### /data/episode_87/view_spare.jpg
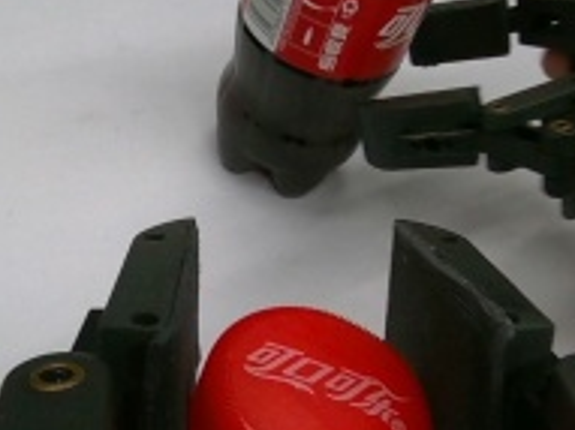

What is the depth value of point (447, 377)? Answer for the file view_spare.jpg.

About 93 millimetres.

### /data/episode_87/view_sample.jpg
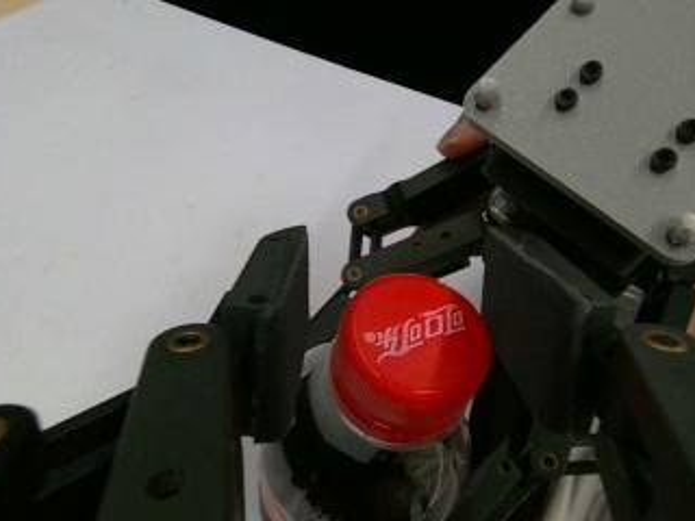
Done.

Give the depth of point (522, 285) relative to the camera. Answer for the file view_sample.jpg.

Estimated at 89 millimetres.

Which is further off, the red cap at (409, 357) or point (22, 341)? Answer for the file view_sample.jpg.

Farther: point (22, 341)

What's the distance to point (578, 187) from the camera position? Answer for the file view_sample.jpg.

I'd estimate 98 millimetres.

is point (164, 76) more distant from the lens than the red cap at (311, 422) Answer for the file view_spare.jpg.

yes

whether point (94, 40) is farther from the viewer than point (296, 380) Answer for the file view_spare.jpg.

yes

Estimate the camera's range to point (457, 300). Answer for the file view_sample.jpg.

About 93 millimetres.

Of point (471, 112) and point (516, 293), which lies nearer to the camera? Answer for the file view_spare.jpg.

Pretty sure it's point (516, 293).

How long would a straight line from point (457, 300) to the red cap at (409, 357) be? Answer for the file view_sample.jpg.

It's about 17 millimetres.

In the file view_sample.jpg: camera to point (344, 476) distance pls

Looks like 112 millimetres.

